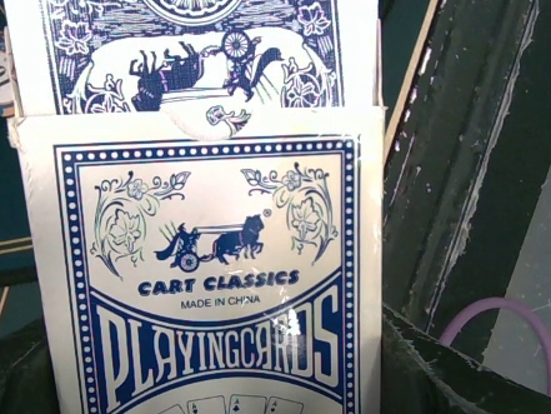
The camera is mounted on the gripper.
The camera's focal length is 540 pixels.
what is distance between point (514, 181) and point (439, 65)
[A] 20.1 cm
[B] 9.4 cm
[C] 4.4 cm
B

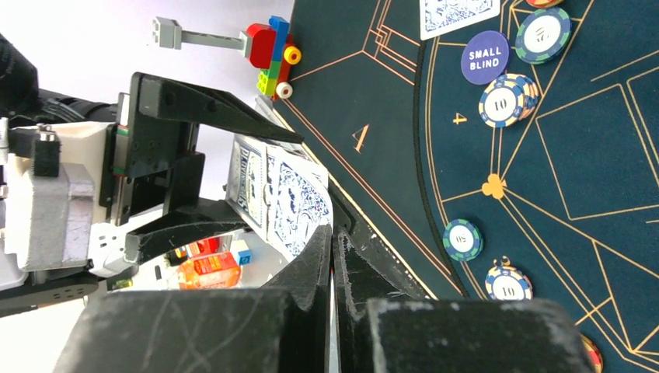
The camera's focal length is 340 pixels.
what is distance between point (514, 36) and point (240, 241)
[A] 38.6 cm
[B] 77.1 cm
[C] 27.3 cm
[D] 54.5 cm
B

